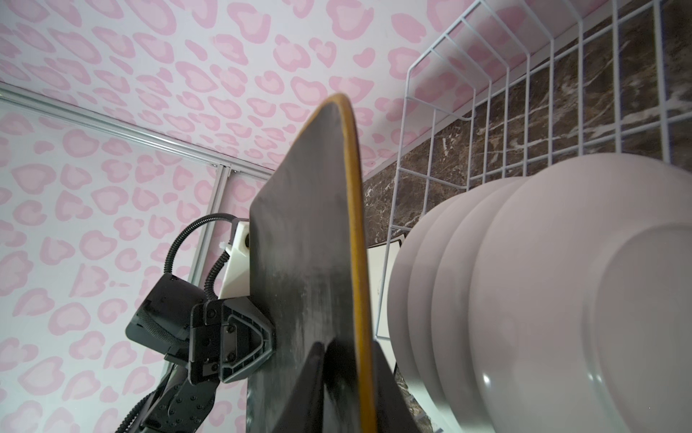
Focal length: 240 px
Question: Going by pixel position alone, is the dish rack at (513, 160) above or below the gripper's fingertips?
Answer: above

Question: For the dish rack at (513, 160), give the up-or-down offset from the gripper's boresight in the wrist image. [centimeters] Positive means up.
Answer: 0.7

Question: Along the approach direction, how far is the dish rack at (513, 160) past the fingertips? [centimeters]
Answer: 25.4

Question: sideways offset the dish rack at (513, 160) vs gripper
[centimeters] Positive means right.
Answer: 22.8

